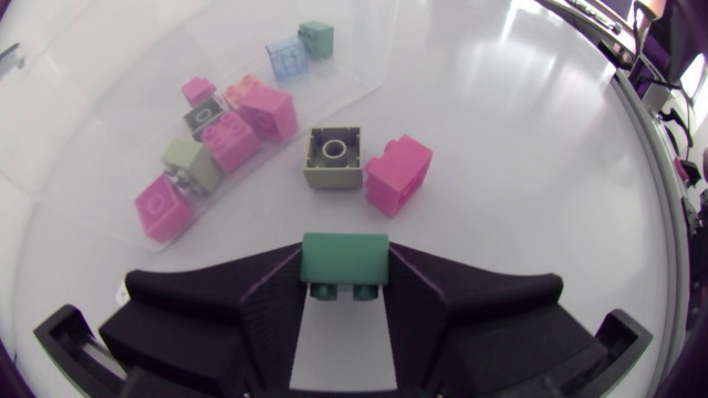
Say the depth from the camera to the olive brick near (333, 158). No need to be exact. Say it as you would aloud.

thirteen centimetres

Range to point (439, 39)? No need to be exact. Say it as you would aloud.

twenty-five centimetres

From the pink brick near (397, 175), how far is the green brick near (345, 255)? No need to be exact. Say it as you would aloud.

five centimetres

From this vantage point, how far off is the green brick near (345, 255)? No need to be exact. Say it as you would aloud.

nine centimetres

